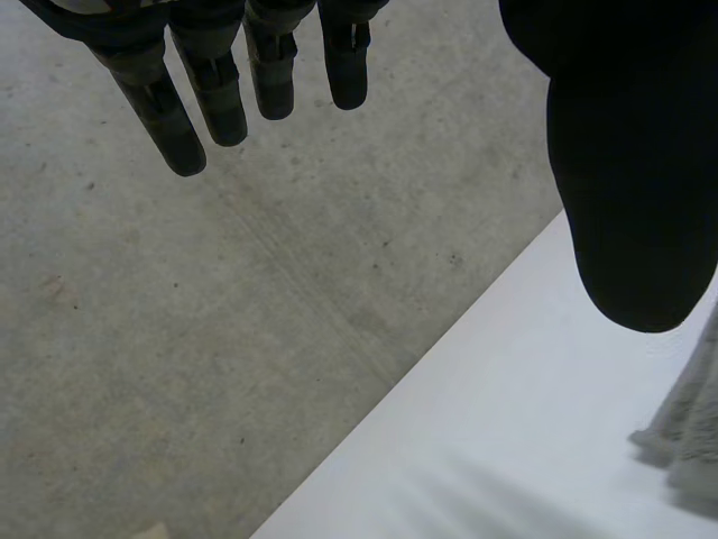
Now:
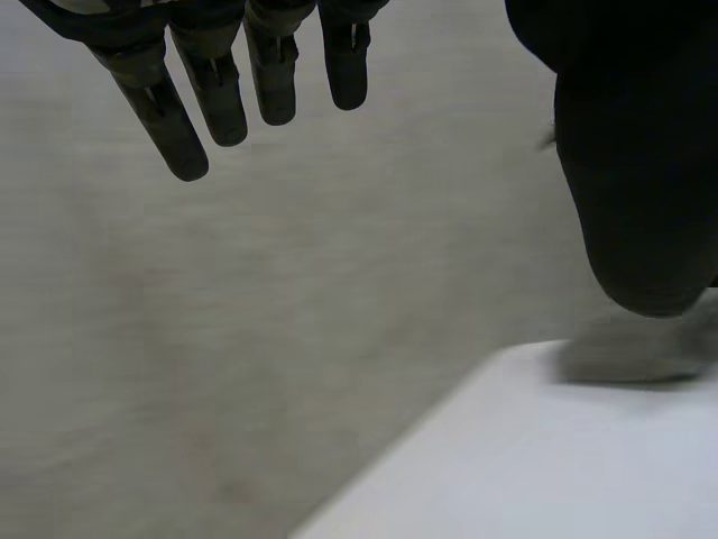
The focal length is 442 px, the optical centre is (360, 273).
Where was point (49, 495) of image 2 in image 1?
[219, 334]
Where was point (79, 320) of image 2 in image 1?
[195, 192]
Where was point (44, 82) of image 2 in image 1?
out of view
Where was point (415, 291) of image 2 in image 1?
[511, 103]
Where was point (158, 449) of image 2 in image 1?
[293, 290]
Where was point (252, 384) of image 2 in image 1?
[362, 223]
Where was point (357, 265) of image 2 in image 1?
[440, 89]
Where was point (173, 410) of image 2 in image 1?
[296, 256]
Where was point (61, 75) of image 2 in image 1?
out of view
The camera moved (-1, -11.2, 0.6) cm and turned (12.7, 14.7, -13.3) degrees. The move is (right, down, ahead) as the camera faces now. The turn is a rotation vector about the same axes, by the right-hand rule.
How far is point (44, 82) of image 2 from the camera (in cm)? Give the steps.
Match in image 1: out of view, so can't triangulate
Depth ≈ 59.1 cm
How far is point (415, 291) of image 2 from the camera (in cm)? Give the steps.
Match in image 1: (511, 103)
Lens distortion: small
Without the rotation = (511, 103) rotated by (-12.7, -14.7, 13.3) degrees = (409, 236)
Parallax in y = 236 - 291 = -55 px
Pixels from centre = 236 - 273 = -37 px
Depth = (focal length * move down - pixels from centre * move ahead) / parallax = (442 * (-11.2) - (-37) * 0.6) / (-55) = (-4950.4 - (-22.2)) / (-55) = -4928.2 / (-55) = 89.6 cm
